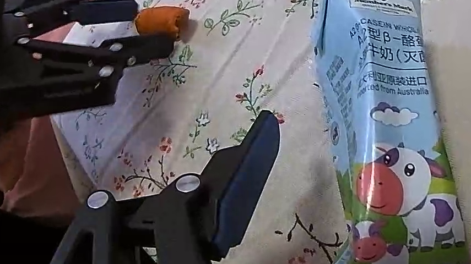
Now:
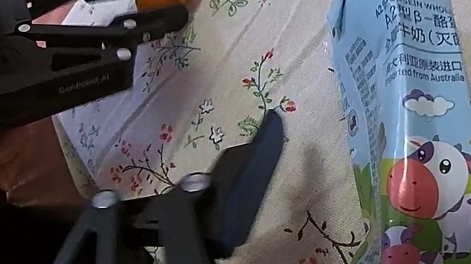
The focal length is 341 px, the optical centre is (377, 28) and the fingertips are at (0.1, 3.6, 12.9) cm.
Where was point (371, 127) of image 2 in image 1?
[349, 136]
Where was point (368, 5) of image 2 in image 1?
[344, 27]
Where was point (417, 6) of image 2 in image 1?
[386, 28]
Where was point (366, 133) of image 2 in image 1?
[346, 142]
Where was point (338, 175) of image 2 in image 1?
[323, 180]
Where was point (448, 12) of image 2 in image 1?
[416, 32]
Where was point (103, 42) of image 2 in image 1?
[91, 60]
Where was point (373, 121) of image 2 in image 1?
[350, 131]
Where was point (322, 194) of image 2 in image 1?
[309, 199]
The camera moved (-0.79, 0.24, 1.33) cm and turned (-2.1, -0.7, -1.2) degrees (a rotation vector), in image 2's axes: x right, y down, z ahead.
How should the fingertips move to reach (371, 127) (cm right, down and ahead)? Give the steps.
In image 1: (349, 136)
Lens distortion: small
With the camera's turn undone = (349, 136) rotated by (2.1, 0.7, 1.2) degrees = (351, 122)
Shift in x = 351 - 371 = -20 px
Pixels from centre = 351 - 377 = -26 px
Depth = (focal length · move right - pixels from centre · move ahead) / shift = (341 · (-0.79) - (-26) · 1.33) / (-20) = (-269.39 - (-34.58)) / (-20) = -234.81 / (-20) = 11.7 cm
Right of the camera = (x - centre x) · depth / focal length = (371 - 377) · 11.7 / 341 = -0.2 cm
Down from the camera = (y - centre y) · depth / focal length = (127 - 28) · 11.7 / 341 = 3.4 cm
From the fingertips = (right, down, depth) - fingertips = (-0.2, 3.4, 11.7) - (0.1, 3.6, 12.9) = (-0.3, -0.2, -1.2) cm
Would the fingertips close on that exact spot? yes
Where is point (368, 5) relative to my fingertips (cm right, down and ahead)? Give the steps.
In image 1: (344, 27)
Lens distortion: small
With the camera's turn undone = (344, 27) rotated by (2.1, 0.7, 1.2) degrees = (348, 14)
Shift in x = 348 - 368 = -20 px
Pixels from centre = 348 - 377 = -29 px
Depth = (focal length · move right - pixels from centre · move ahead) / shift = (341 · (-0.79) - (-29) · 1.33) / (-20) = (-269.39 - (-38.57)) / (-20) = -230.82 / (-20) = 11.5 cm
Right of the camera = (x - centre x) · depth / focal length = (368 - 377) · 11.5 / 341 = -0.3 cm
Down from the camera = (y - centre y) · depth / focal length = (5 - 28) · 11.5 / 341 = -0.8 cm
From the fingertips = (right, down, depth) - fingertips = (-0.3, -0.8, 11.5) - (0.1, 3.6, 12.9) = (-0.4, -4.4, -1.4) cm
Would the fingertips close on that exact spot? no
